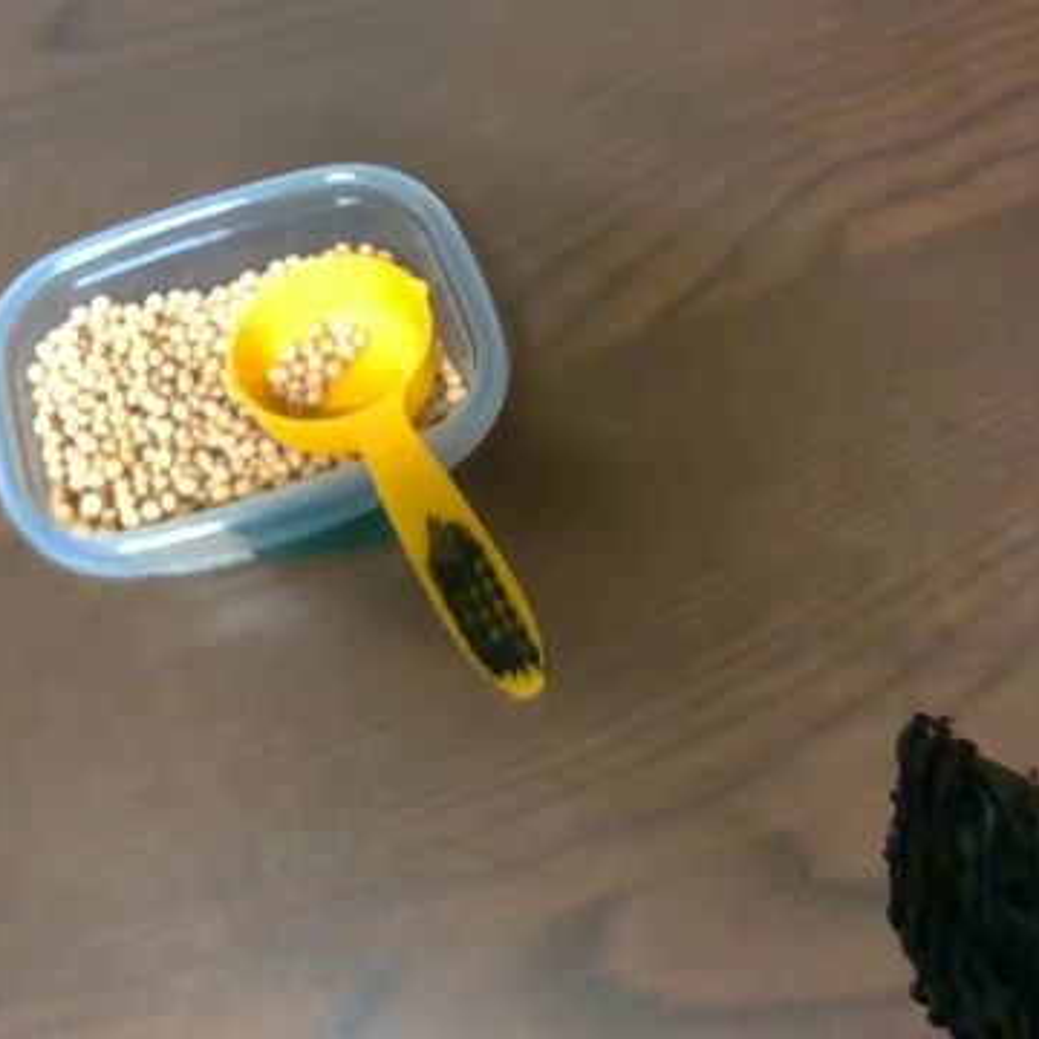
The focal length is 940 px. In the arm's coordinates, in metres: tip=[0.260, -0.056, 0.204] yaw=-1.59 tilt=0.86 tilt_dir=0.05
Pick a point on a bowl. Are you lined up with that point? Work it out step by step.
Bowl: pixel (321, 206)
Spot straight below the gripper: (449, 912)
Error right in the image ~ -0.036 m
Error up in the image ~ 0.214 m
Image right, in the arm's axes = (cos(yaw), sin(yaw)) = (cos(-1.59), sin(-1.59)) = (-0.019, -1.000)
Image up, in the arm's axes = (-sin(yaw), cos(yaw)) = (1.000, -0.019)
Move = error right * image right + error up * image up = -0.036 * (-0.019, -1.000) + 0.214 * (1.000, -0.019) = (0.215, 0.032) m
Target = tip + move = (0.260, -0.056) + (0.215, 0.032) = (0.475, -0.024) m
Length of the move = sqrt(0.215**2 + 0.032**2) = 0.217 m
Lined up (within 0.02 m)? 0.217 >= 0.02, so no
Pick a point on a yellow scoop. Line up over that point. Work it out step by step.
Yellow scoop: pixel (359, 290)
Spot straight below the gripper: (449, 912)
Error right in the image ~ -0.024 m
Error up in the image ~ 0.184 m
Image right, in the arm's axes = (cos(yaw), sin(yaw)) = (cos(-1.59), sin(-1.59)) = (-0.019, -1.000)
Image up, in the arm's axes = (-sin(yaw), cos(yaw)) = (1.000, -0.019)
Move = error right * image right + error up * image up = -0.024 * (-0.019, -1.000) + 0.184 * (1.000, -0.019) = (0.184, 0.021) m
Target = tip + move = (0.260, -0.056) + (0.184, 0.021) = (0.444, -0.035) m
Length of the move = sqrt(0.184**2 + 0.021**2) = 0.185 m
Lined up before moving (within 0.02 m)? 0.185 >= 0.02, so no
